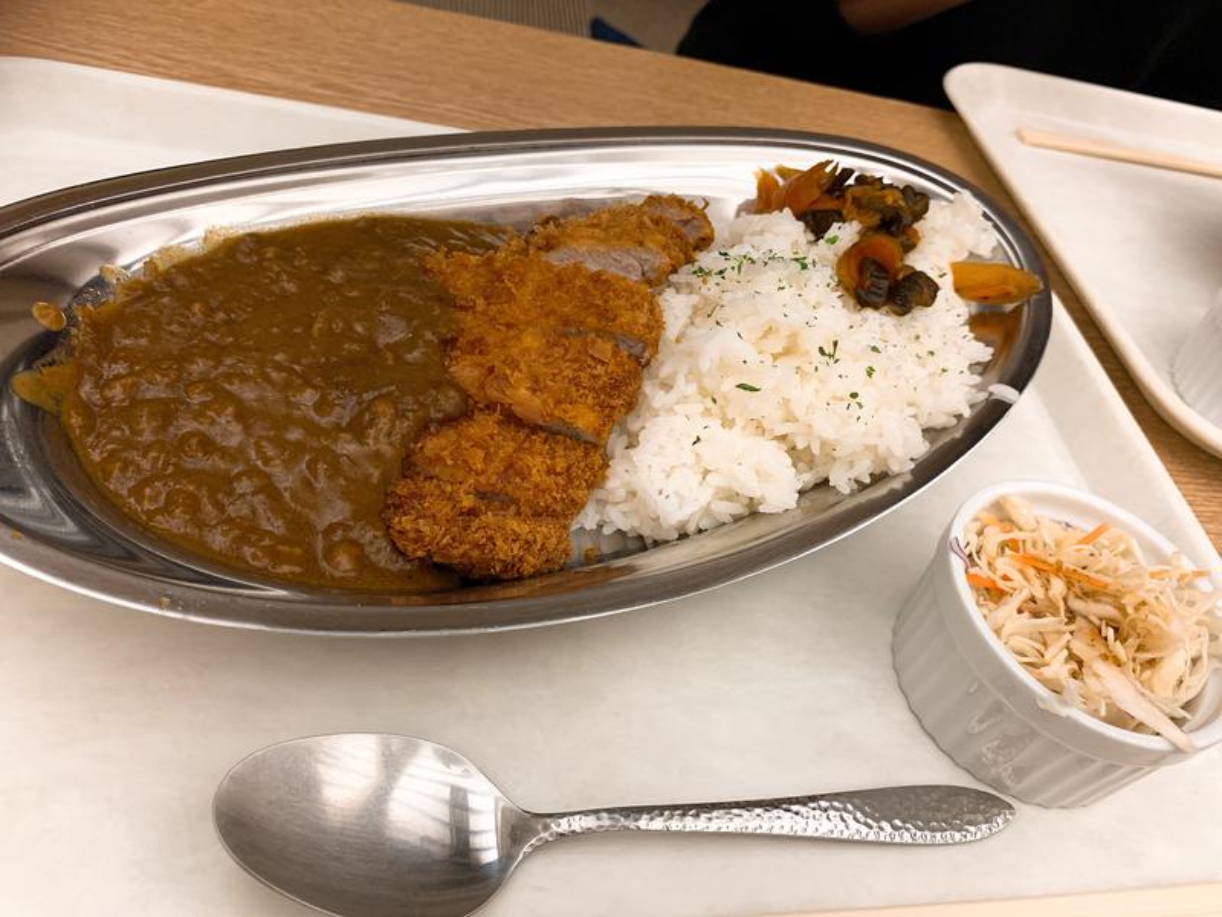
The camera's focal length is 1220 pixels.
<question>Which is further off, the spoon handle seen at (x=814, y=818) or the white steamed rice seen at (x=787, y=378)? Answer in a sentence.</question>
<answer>Of the spoon handle seen at (x=814, y=818) and the white steamed rice seen at (x=787, y=378), the more remote from the camera is the white steamed rice.</answer>
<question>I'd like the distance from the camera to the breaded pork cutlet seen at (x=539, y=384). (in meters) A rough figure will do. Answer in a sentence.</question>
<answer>The breaded pork cutlet seen at (x=539, y=384) lies at roughly 0.32 meters from the camera.</answer>
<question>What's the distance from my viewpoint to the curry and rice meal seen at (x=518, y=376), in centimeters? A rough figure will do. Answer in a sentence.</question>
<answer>The curry and rice meal seen at (x=518, y=376) is at a depth of 32 centimeters.</answer>
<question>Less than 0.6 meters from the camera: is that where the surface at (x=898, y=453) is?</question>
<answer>Yes</answer>
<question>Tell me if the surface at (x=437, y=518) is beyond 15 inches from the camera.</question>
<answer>No</answer>
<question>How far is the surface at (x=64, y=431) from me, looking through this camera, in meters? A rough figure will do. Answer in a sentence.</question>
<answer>In this image, the depth of the surface at (x=64, y=431) is roughly 0.30 meters.</answer>
